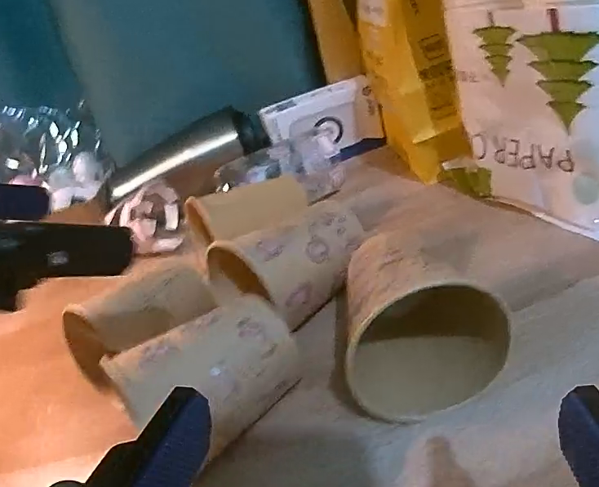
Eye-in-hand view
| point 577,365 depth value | 8.6 inches |
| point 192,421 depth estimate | 4.3 inches |
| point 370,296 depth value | 8.8 inches |
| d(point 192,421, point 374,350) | 6.7 inches |
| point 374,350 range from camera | 10.4 inches |
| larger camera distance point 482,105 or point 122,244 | Point 482,105 |
